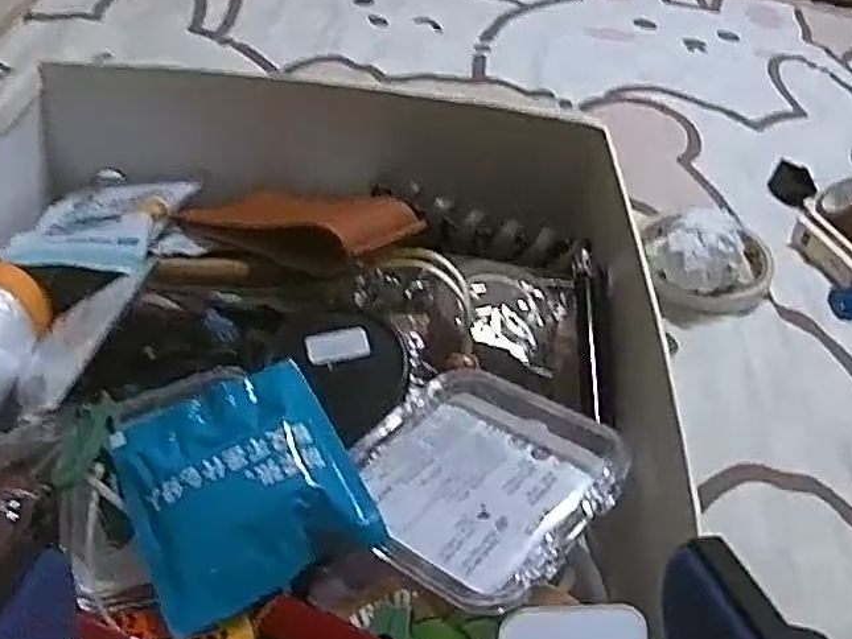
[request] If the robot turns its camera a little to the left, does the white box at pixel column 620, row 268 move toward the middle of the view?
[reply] no
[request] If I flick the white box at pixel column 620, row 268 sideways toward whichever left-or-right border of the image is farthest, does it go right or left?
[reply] left
